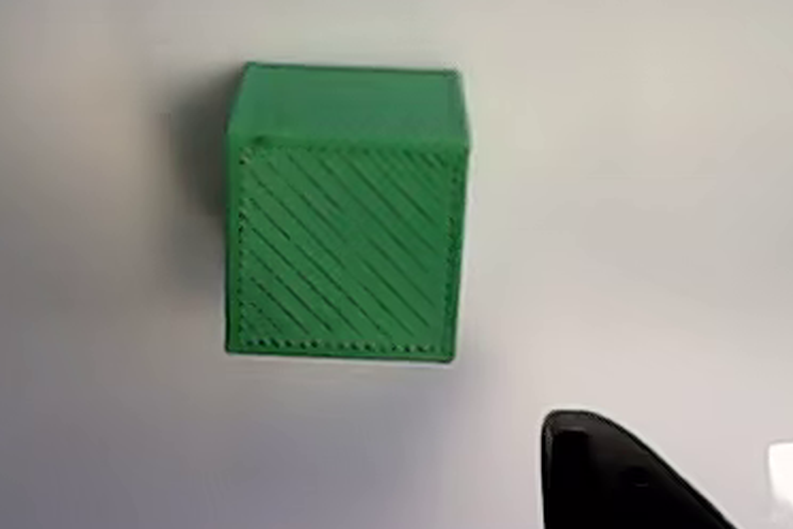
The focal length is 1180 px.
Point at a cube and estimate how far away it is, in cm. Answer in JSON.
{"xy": [346, 156], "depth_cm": 9.9}
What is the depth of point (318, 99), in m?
0.108
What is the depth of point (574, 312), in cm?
13.0
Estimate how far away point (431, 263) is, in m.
0.102
